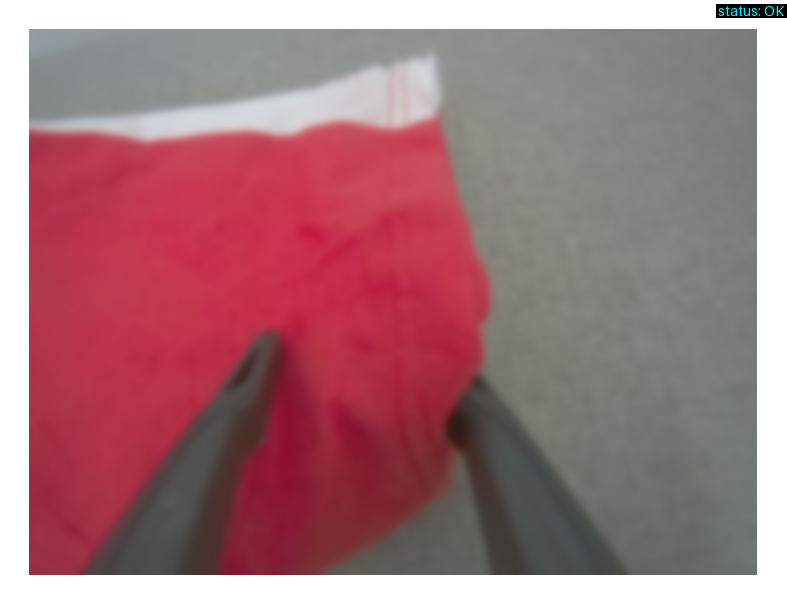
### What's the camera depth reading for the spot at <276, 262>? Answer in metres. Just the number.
0.129

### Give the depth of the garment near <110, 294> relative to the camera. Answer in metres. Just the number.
0.125

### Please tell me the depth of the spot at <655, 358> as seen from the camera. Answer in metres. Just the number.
0.116

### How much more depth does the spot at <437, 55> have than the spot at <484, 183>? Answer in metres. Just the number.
0.038

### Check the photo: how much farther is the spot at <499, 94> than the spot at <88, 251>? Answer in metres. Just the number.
0.029

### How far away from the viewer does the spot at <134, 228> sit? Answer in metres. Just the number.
0.139

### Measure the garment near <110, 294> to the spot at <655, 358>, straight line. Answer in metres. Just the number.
0.182

